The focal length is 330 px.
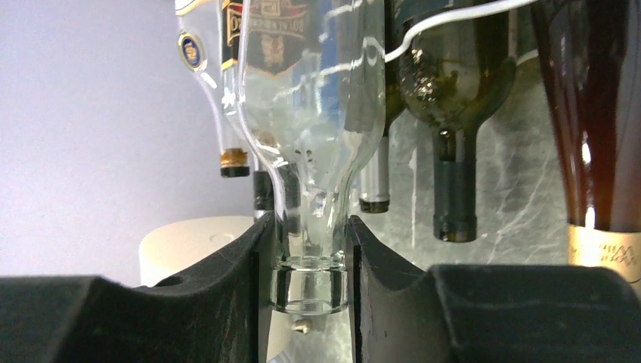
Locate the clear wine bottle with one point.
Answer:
[309, 113]

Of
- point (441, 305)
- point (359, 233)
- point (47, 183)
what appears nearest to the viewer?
point (441, 305)

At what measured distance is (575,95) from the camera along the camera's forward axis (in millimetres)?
149

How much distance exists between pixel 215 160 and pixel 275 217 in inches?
25.67

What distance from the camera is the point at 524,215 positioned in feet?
0.741

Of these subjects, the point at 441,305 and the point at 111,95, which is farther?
the point at 111,95

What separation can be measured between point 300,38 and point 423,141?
0.666ft

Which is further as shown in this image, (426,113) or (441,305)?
(426,113)

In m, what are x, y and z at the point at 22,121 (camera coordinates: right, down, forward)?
(-0.545, -0.105, 0.582)

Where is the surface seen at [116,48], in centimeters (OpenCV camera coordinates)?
(-41.1, -25.8, 63.6)

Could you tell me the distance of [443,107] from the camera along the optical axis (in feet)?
0.688

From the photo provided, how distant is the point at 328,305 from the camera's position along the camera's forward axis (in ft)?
0.400

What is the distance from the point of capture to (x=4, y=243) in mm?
586

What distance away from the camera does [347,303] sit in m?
0.128

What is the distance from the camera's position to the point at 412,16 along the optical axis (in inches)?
7.72

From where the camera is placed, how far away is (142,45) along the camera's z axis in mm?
656

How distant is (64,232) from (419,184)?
2.217ft

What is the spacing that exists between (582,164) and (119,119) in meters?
0.738
